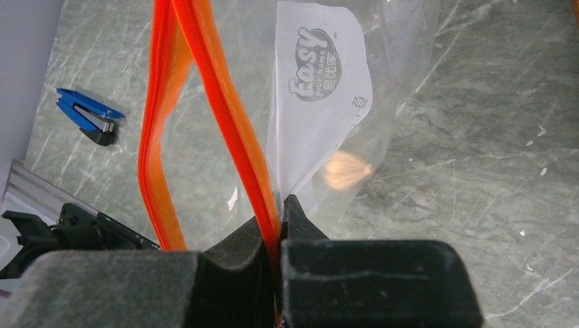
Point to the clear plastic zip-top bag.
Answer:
[403,42]

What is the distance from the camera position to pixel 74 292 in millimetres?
30

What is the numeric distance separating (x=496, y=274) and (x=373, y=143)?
192 millimetres

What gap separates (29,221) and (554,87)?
67.3 cm

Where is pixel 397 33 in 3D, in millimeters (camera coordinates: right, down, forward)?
(122, -153, 349)

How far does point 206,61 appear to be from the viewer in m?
0.072

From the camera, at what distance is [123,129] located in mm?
514

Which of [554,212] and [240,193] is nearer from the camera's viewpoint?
[554,212]

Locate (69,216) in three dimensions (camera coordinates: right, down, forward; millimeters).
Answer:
(-418, 99, 543)

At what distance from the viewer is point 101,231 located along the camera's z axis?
509 millimetres

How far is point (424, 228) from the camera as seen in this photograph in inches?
13.35

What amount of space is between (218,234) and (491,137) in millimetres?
373

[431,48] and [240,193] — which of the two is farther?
[240,193]

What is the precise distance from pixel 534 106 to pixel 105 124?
0.605m

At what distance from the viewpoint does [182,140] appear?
0.467m

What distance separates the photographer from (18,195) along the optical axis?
24.09 inches

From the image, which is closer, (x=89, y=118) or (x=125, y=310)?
(x=125, y=310)

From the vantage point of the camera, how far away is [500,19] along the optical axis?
320mm
